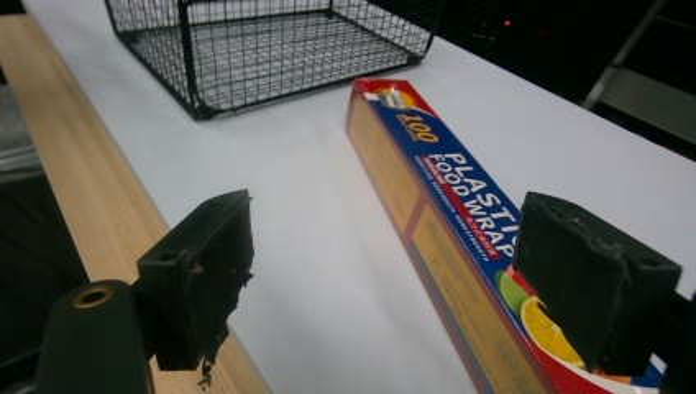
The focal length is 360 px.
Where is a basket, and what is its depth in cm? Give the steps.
Position in the image: (293, 59)
Edges: (138, 59), (421, 59)
Span in the image = 421 - 138 = 283 px
Real span: about 33.4 cm
Depth = focal length * real span / span in the image = 360 * 33.4 / 283 = 42.5 cm
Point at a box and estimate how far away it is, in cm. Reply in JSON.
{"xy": [453, 212], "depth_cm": 20.0}
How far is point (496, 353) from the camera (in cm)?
16.6
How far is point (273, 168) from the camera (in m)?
0.284
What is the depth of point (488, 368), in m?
0.173
